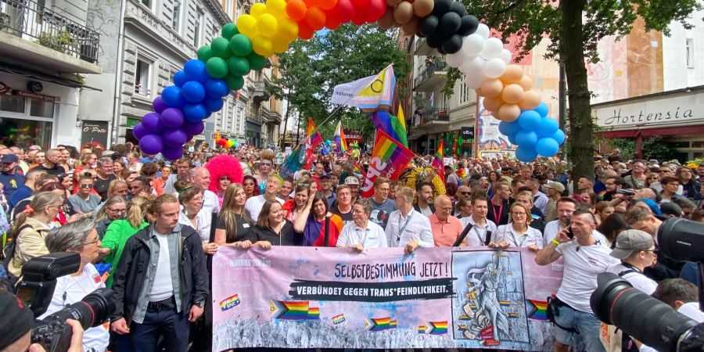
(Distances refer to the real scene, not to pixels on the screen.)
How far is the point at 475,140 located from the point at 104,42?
1724cm

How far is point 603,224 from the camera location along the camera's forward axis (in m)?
4.20

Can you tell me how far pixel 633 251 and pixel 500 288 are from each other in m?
1.40

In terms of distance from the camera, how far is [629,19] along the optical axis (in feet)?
33.2

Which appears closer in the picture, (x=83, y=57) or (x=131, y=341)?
(x=131, y=341)

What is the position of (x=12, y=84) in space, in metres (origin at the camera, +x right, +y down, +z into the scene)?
(-9.26, -2.50, 11.38)

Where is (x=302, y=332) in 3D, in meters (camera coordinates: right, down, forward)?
(-0.48, 1.52, 4.05)

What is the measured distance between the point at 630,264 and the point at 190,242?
348cm

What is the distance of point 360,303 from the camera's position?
409 centimetres

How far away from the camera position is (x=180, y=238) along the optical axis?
354 cm

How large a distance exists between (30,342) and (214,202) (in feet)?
12.7

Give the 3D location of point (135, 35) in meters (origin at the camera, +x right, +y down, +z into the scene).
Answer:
(-8.23, -5.34, 15.90)

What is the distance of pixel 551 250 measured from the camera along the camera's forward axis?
3791 mm

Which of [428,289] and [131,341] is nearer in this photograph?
[131,341]

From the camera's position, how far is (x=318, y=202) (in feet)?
15.4

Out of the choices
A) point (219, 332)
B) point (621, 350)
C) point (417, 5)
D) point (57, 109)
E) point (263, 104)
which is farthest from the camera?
point (263, 104)

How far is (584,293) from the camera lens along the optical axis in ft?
11.7

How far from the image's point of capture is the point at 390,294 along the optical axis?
162 inches

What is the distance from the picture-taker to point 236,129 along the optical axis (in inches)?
1347

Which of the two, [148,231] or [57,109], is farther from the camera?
[57,109]

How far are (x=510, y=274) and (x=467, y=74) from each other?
3.21m

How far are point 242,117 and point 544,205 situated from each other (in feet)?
107

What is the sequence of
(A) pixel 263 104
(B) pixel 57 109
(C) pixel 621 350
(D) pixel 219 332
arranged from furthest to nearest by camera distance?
(A) pixel 263 104
(B) pixel 57 109
(D) pixel 219 332
(C) pixel 621 350
